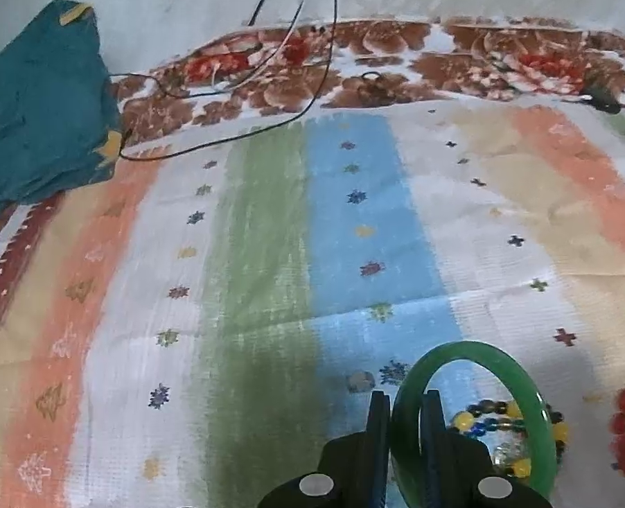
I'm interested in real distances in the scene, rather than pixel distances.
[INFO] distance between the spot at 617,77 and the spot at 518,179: 51.9 centimetres
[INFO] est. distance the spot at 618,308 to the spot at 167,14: 99.9 centimetres
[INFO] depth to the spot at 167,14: 82.3 centimetres
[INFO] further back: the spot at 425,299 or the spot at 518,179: The spot at 518,179
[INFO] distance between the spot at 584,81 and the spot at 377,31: 43.9 centimetres
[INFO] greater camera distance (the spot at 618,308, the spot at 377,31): The spot at 377,31
